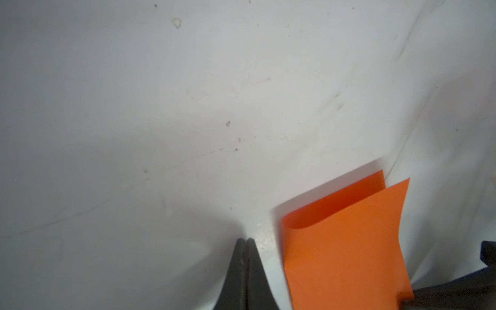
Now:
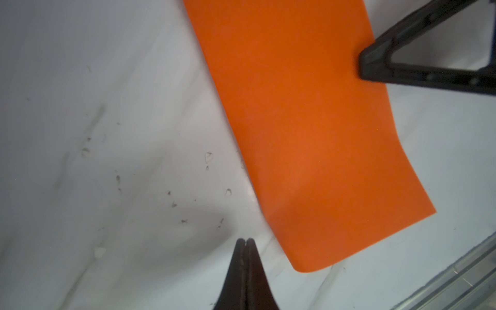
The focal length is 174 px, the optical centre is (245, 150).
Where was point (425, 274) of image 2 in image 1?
out of view
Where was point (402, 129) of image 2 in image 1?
out of view
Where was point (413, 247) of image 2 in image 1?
out of view
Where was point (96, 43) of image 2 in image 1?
out of view
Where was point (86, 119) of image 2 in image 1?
out of view
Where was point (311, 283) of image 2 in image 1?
out of view
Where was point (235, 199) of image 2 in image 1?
out of view
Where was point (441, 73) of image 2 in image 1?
moved
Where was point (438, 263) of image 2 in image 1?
out of view
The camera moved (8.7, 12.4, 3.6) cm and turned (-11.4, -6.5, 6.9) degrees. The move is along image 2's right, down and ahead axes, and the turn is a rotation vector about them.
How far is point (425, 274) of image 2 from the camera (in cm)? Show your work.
Match in image 1: out of view, so can't triangulate
Estimated depth ~ 15.9 cm
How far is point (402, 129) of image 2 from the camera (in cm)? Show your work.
Match in image 1: out of view, so can't triangulate
Estimated depth ~ 12.6 cm
